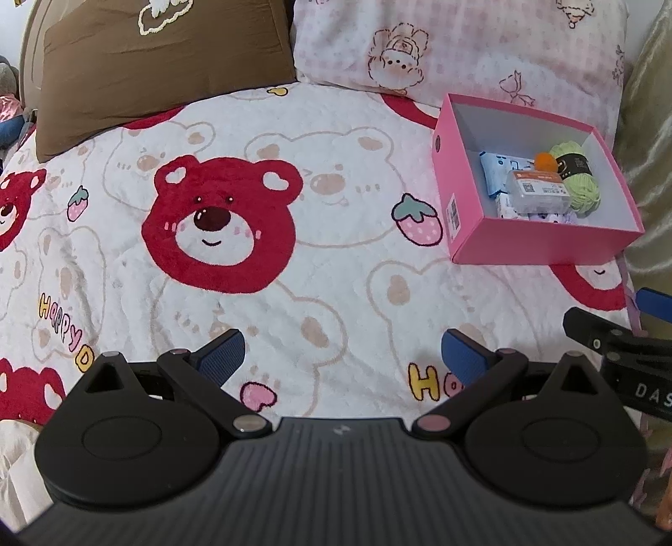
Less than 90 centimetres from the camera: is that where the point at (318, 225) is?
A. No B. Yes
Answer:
B. Yes
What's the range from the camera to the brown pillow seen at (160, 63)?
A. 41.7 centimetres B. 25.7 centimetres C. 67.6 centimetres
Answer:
A. 41.7 centimetres
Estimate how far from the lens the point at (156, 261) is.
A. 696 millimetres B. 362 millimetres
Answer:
B. 362 millimetres
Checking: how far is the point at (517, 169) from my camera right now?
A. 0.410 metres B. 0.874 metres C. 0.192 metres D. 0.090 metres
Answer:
A. 0.410 metres
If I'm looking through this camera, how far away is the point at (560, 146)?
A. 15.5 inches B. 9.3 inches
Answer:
A. 15.5 inches
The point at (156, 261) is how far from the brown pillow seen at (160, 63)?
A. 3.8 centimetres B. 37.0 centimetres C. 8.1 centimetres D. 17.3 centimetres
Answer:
B. 37.0 centimetres
